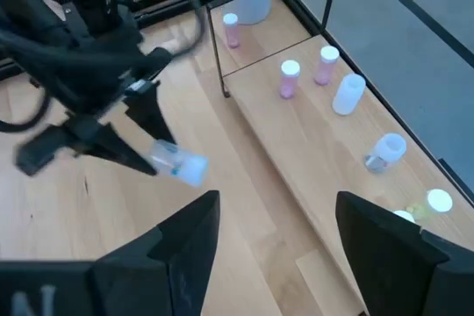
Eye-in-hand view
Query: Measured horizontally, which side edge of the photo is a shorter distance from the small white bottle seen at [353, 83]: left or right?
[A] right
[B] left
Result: A
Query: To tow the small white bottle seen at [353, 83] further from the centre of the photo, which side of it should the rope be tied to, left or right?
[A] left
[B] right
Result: B
